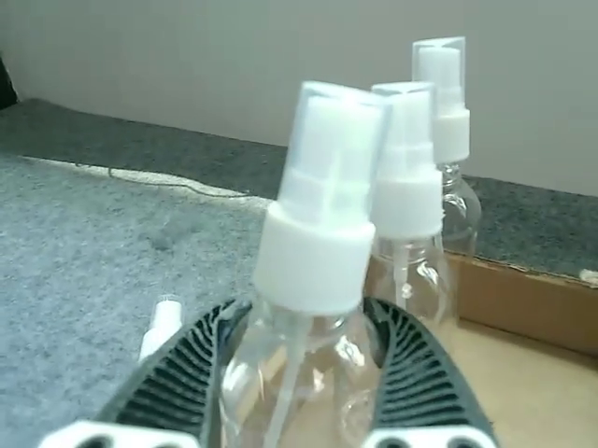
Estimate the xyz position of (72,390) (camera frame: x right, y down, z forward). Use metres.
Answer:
(-0.118, 0.082, 0.210)

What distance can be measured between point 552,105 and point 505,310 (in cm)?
17.2

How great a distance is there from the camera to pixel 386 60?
33.8cm

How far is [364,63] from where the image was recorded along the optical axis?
1.136ft

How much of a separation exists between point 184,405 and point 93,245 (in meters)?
0.260

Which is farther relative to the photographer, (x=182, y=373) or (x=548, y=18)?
(x=548, y=18)

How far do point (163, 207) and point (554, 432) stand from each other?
296 mm

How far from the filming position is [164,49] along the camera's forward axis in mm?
432

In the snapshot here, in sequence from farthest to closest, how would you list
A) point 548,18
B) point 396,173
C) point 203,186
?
point 203,186 → point 548,18 → point 396,173

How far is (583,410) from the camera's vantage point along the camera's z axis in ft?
0.604

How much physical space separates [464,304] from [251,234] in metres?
0.153

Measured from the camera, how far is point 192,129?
473 millimetres

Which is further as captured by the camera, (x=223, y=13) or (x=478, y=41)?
(x=223, y=13)

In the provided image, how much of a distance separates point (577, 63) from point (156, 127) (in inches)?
16.17

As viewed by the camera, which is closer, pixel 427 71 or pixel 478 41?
pixel 427 71

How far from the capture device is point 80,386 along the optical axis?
0.693ft

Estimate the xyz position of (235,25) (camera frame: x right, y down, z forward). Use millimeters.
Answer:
(-66, -180, 381)

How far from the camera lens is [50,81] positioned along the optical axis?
54.5cm

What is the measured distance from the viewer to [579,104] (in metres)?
0.294

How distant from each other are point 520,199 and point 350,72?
0.559ft

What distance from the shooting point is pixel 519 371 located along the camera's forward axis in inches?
7.97

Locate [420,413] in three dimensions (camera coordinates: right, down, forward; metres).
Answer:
(0.021, 0.036, 0.080)

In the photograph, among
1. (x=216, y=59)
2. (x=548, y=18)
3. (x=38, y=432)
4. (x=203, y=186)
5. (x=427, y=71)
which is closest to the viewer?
(x=427, y=71)
